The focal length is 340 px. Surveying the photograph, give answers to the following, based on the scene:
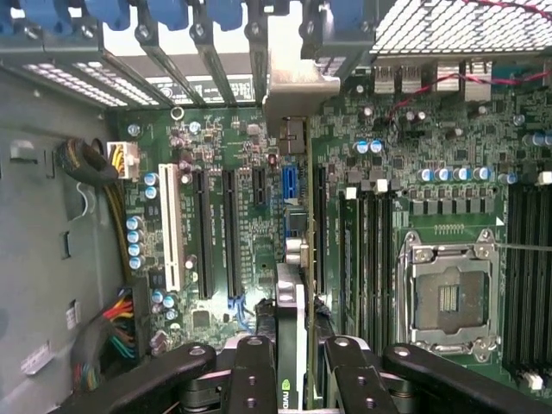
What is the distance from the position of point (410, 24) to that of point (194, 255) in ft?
0.620

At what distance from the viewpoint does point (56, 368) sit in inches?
6.59

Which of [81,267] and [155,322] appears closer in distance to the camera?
[81,267]

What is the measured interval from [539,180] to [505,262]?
0.063m

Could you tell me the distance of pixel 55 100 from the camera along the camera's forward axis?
17.3 cm

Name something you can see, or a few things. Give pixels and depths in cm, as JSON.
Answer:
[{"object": "board", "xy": [232, 155], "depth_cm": 23.6}, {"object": "gripped gpu", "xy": [291, 332], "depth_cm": 13.0}]

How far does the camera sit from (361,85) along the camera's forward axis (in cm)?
22.3

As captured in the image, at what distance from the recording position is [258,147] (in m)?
0.236

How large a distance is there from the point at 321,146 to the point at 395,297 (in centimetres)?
12.2

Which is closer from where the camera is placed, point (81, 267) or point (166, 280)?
point (81, 267)

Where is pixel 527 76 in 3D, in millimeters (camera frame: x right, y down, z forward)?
(171, -92, 228)

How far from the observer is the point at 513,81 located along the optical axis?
23.1 centimetres

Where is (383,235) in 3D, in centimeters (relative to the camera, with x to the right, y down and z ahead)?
(7.7, 1.8, 24.2)

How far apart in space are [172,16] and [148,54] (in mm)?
26

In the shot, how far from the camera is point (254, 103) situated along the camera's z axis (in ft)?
0.753

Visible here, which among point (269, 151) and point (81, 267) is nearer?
point (81, 267)

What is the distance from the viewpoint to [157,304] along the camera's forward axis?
236mm

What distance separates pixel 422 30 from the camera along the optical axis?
166 mm
